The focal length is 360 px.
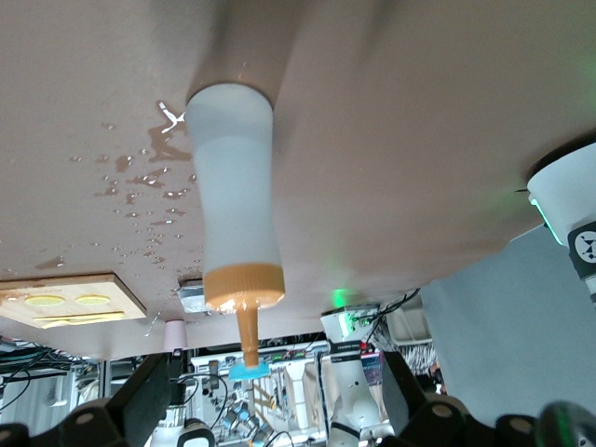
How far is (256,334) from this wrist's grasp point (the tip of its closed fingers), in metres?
0.07

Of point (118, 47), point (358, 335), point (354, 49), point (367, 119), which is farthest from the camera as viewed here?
point (358, 335)

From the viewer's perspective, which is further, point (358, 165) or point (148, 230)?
point (148, 230)

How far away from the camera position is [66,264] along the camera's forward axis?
553 mm

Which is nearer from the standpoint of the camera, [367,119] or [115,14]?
[115,14]

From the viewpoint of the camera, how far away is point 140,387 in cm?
12.1

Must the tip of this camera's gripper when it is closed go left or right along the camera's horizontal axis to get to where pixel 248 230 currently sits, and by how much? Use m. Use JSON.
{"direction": "left", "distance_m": 0.023}

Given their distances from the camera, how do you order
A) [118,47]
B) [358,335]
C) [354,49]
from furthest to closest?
1. [358,335]
2. [354,49]
3. [118,47]

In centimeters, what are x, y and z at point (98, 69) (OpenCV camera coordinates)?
(-13.6, -10.5, 24.1)

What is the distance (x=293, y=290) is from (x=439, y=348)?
1.49 meters

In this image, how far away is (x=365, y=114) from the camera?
326 mm

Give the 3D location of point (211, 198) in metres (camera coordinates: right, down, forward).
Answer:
(-0.060, -0.018, 0.247)

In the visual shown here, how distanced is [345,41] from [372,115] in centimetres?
9.1

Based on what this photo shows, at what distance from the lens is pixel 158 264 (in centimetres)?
61.1

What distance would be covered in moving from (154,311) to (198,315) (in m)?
0.16

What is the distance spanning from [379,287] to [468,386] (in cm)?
117.4

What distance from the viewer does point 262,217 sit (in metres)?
0.24

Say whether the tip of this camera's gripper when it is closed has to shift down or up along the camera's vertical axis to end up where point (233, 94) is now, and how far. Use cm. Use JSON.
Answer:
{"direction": "up", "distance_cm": 15.6}

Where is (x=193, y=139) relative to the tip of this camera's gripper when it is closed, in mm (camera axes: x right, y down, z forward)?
(-70, -125, 109)

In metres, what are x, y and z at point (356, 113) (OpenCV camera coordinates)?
(0.050, -0.100, 0.323)

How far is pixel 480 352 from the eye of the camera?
1752 millimetres

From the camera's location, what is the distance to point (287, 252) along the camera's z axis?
656mm

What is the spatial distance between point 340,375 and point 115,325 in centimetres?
75.2

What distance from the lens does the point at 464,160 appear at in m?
0.43

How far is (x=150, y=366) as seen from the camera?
0.13 meters

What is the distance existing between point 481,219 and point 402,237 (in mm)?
141

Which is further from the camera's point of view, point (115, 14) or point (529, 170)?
point (529, 170)
